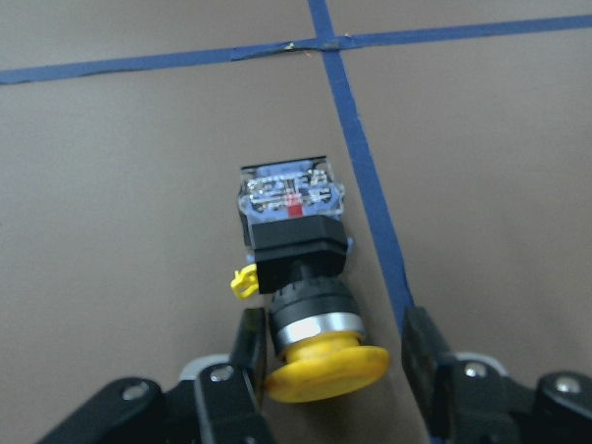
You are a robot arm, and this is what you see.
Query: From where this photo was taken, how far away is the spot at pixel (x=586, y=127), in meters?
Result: ~0.239 m
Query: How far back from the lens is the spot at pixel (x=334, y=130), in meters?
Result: ~0.225 m
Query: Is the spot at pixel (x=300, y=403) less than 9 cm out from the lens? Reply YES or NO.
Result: NO
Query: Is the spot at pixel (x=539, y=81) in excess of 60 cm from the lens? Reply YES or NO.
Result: NO
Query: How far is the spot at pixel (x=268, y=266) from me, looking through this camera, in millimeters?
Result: ~149 mm
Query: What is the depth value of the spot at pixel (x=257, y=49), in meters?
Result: ~0.253 m
